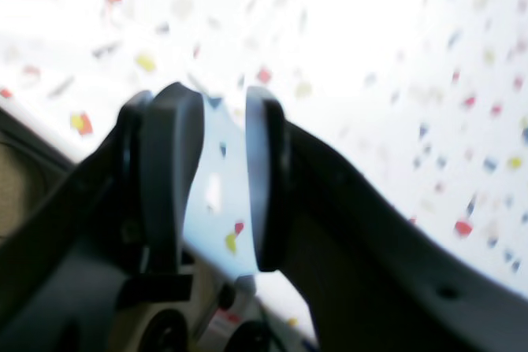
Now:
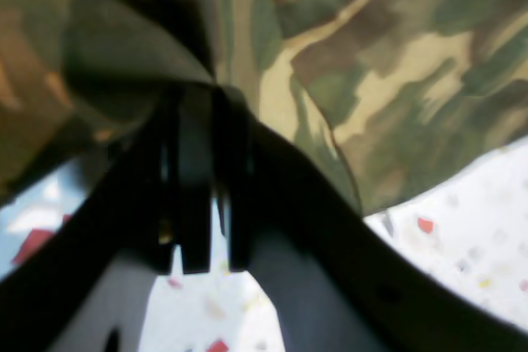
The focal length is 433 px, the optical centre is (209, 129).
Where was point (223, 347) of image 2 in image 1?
[267, 71]
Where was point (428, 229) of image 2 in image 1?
out of view
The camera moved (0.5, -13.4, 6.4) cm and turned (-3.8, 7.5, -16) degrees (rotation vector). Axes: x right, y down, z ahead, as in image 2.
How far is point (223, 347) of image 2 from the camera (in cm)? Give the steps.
In image 1: (267, 71)
Lens distortion: small
With the camera's turn undone = (267, 71) rotated by (3.8, -7.5, 16) degrees = (229, 53)
Disparity in y = 53 - 347 = -294 px
Pixels from centre = 53 - 129 = -76 px
Depth = (focal length * move down - pixels from centre * move ahead) / disparity = (433 * (-13.4) - (-76) * 6.4) / (-294) = (-5802.2 - (-486.4)) / (-294) = -5315.8 / (-294) = 18.1 cm
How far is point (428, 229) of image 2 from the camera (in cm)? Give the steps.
In image 1: out of view, so can't triangulate
Estimated depth ≈ 20.7 cm
